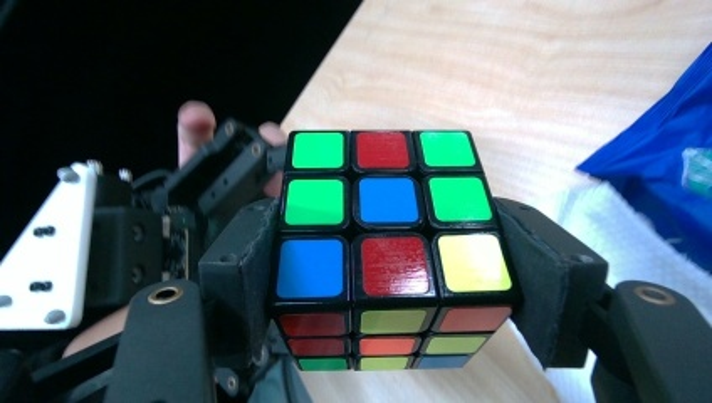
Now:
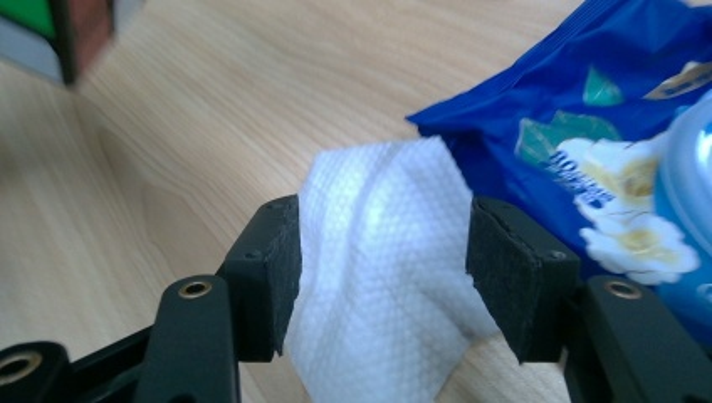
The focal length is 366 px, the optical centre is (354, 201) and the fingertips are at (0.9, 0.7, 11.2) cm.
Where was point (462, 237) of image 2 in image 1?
[652, 259]
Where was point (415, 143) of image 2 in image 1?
[588, 191]
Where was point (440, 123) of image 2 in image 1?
[607, 168]
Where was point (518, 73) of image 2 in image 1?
[676, 99]
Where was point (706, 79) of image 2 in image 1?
out of view
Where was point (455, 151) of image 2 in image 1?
[625, 193]
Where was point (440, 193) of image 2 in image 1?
[620, 228]
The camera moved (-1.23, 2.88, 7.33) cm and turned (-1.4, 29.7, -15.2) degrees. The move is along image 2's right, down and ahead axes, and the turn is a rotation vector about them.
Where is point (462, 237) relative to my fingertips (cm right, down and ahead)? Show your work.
Match in image 1: (652, 259)
Lens distortion: small
Corrected for the turn = (652, 259) rotated by (1.4, -29.7, 15.2) degrees = (398, 277)
Parallax in x = 398 - 462 = -64 px
Pixels from centre = 398 - 354 = 44 px
Depth = (focal length × move right - pixels from centre × move ahead) / parallax = (366 × (-1.23) - 44 × 7.33) / (-64) = (-450.18 - 322.52) / (-64) = -772.7 / (-64) = 12.1 cm
Right of the camera = (x - centre x) × depth / focal length = (462 - 354) × 12.1 / 366 = 3.6 cm
Down from the camera = (y - centre y) × depth / focal length = (237 - 201) × 12.1 / 366 = 1.2 cm
From the fingertips = (right, down, depth) - fingertips = (3.6, 1.2, 12.1) - (0.9, 0.7, 11.2) = (2.7, 0.5, 0.9) cm
Between the fingers? maybe
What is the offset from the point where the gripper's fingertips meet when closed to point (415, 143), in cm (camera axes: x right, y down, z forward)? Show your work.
Match in image 1: (588, 191)
Lens distortion: small
Corrected for the turn = (588, 191) rotated by (1.4, -29.7, 15.2) degrees = (371, 213)
Parallax in y = 213 - 143 = 70 px
Pixels from centre = 213 - 201 = 12 px
Depth = (focal length × move down - pixels from centre × move ahead) / parallax = (366 × 2.88 - 12 × 7.33) / 70 = (1054.08 - 87.96) / 70 = 966.12 / 70 = 13.8 cm
Right of the camera = (x - centre x) × depth / focal length = (415 - 354) × 13.8 / 366 = 2.3 cm
Down from the camera = (y - centre y) × depth / focal length = (143 - 201) × 13.8 / 366 = -2.2 cm
From the fingertips = (right, down, depth) - fingertips = (2.3, -2.2, 13.8) - (0.9, 0.7, 11.2) = (1.4, -2.9, 2.6) cm
Between the fingers? no
